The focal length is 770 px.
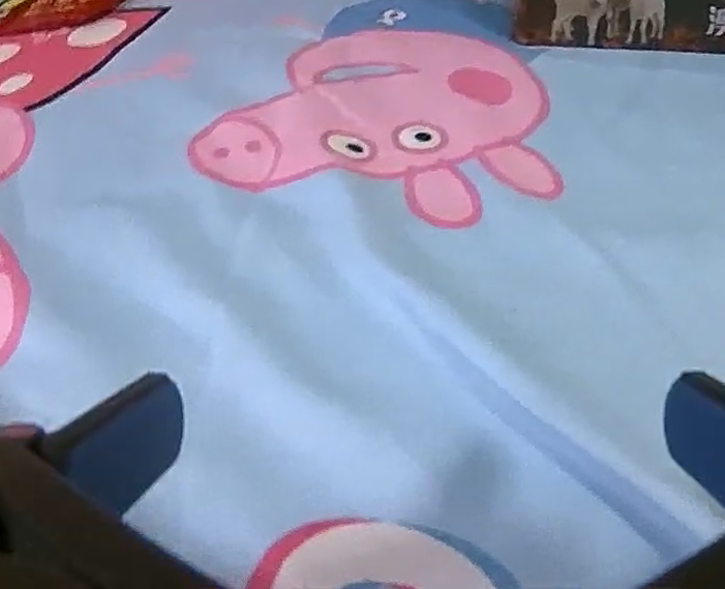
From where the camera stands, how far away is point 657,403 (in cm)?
20.8

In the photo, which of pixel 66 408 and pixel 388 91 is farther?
pixel 388 91

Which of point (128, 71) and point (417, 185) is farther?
point (128, 71)

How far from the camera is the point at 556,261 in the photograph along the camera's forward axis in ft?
0.827

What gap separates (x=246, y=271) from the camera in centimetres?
26.3

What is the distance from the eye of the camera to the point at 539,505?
0.194 m

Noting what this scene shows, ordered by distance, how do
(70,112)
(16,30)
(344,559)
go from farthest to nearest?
1. (16,30)
2. (70,112)
3. (344,559)

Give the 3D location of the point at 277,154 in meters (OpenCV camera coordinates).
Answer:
(-0.035, -0.056, 0.311)

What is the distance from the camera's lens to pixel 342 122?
325 millimetres

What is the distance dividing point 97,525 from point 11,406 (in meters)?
0.173

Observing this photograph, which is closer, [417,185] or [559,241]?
[559,241]

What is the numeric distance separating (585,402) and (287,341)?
0.092 m

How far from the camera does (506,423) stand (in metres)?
0.213

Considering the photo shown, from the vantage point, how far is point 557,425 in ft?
0.665

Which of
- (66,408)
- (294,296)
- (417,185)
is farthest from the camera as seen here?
(417,185)

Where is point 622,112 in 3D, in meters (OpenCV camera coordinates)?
(0.113, -0.078, 0.315)

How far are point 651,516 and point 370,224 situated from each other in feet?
0.461

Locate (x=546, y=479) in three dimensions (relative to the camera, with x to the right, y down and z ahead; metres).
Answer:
(0.048, 0.050, 0.199)

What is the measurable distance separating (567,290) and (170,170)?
16.9cm

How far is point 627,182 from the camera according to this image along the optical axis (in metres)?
0.281

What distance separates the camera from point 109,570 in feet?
0.229

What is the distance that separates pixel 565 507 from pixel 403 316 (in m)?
0.081

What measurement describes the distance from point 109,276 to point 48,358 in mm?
40
